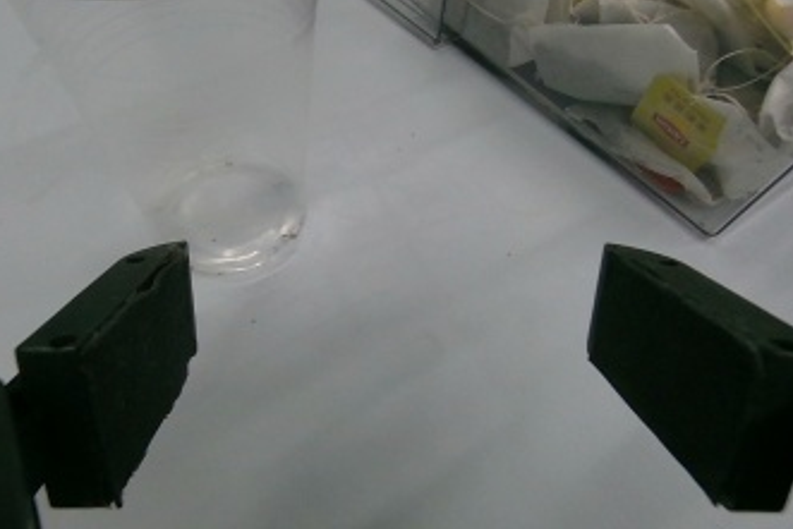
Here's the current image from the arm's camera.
At its longest, the white tea bag at (602, 61) measures roughly 2.2 inches.
Between the cup and the white tea bag at (602, 61), the object deeper in the scene is the white tea bag.
The white tea bag at (602, 61) is approximately 1.0 inches in width.
The straight-line distance between the white tea bag at (602, 61) and the cup at (171, 32) is 5.7 inches.
